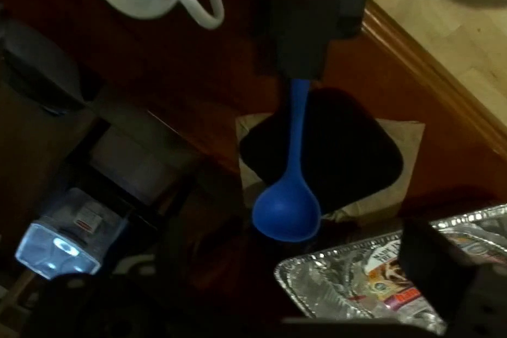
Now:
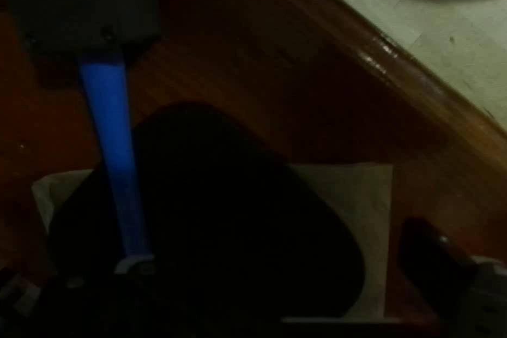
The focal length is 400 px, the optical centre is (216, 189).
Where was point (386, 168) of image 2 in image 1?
[422, 125]
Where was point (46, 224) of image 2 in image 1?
[239, 138]
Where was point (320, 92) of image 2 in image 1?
[398, 89]
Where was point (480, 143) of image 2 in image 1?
[467, 116]
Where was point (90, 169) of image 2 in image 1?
[271, 113]
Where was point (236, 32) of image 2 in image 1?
[363, 61]
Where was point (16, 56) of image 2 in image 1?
[245, 59]
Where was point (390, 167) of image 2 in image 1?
[423, 124]
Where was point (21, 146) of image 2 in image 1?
[235, 99]
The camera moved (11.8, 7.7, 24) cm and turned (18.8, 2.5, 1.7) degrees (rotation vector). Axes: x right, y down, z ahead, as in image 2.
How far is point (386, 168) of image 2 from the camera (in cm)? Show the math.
In image 1: (422, 125)
Lens distortion: small
Without the rotation = (422, 125) rotated by (-18.8, -2.5, -1.7) degrees = (400, 252)
Shift in y = 252 - 168 = 84 px
Pixels from centre = 252 - 189 = 63 px
Depth = (focal length · move down - pixels from centre · move ahead) / shift = (400 · 7.7 - 63 · 24) / 84 = (3080 - 1512) / 84 = 1568 / 84 = 18.7 cm
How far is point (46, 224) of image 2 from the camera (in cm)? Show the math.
In image 1: (239, 138)
Lens distortion: small
Without the rotation = (239, 138) rotated by (-18.8, -2.5, -1.7) degrees = (222, 270)
Shift in x = 222 - 46 = 176 px
Pixels from centre = 222 - 216 = 6 px
Depth = (focal length · move right - pixels from centre · move ahead) / shift = (400 · 11.8 - 6 · 24) / 176 = (4720 - 144) / 176 = 4576 / 176 = 26.0 cm
